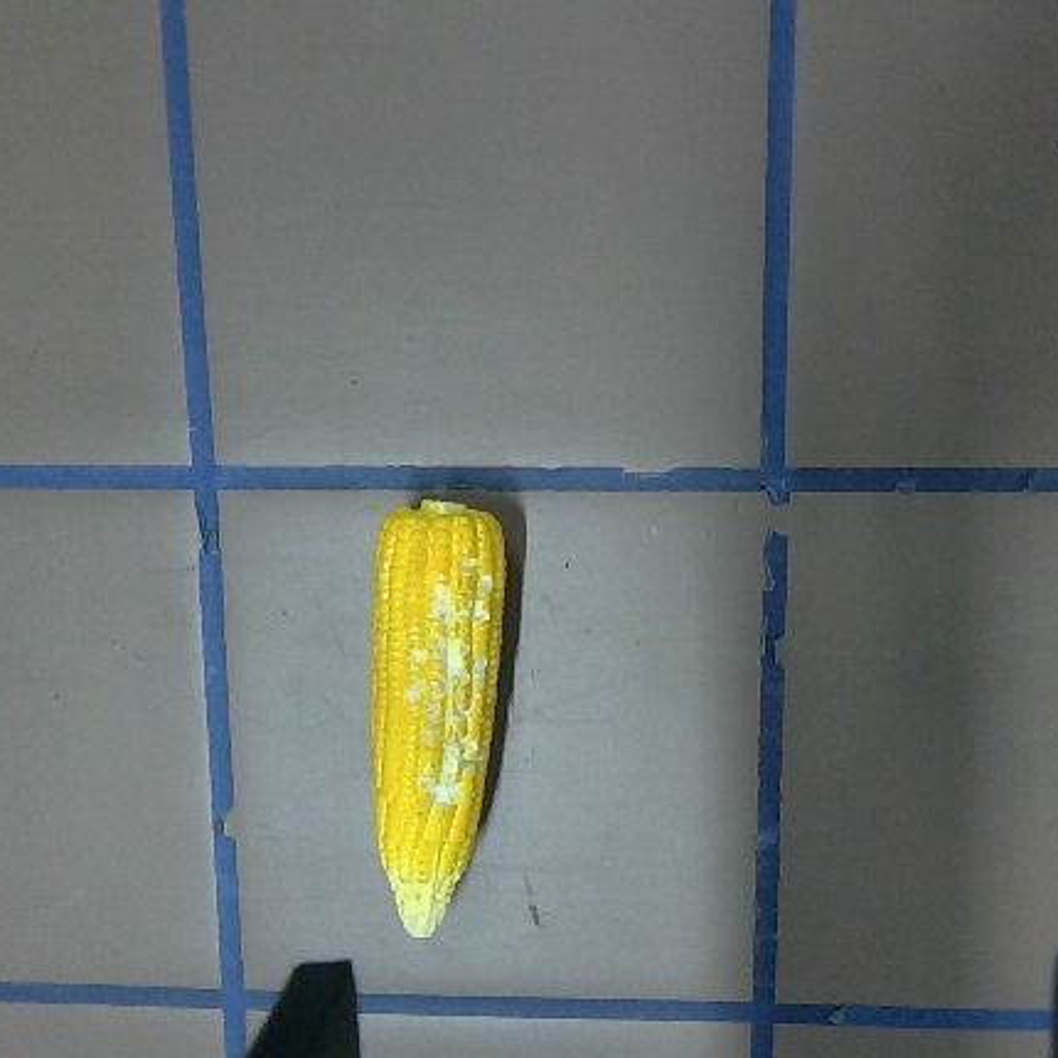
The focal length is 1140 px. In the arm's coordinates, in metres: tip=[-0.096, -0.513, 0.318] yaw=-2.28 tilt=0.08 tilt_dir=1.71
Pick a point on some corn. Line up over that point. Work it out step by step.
Corn: pixel (439, 552)
Spot straight below the gripper: (675, 586)
Offset right in the image ~ -0.091 m
Offset up in the image ~ 0.020 m
Image right, in the arm's axes = (cos(yaw), sin(yaw)) = (cos(-2.28), sin(-2.28)) = (-0.651, -0.759)
Image up, in the arm's axes = (-sin(yaw), cos(yaw)) = (0.759, -0.651)
Move = offset right * image right + offset up * image up = -0.091 * (-0.651, -0.759) + 0.020 * (0.759, -0.651) = (0.074, 0.056) m
Goal = tip + move = (-0.096, -0.513) + (0.074, 0.056) = (-0.022, -0.457) m
Distance to move = sqrt(0.074**2 + 0.056**2) = 0.093 m
Lined up before moving (within 0.02 m)? 0.093 >= 0.02, so no
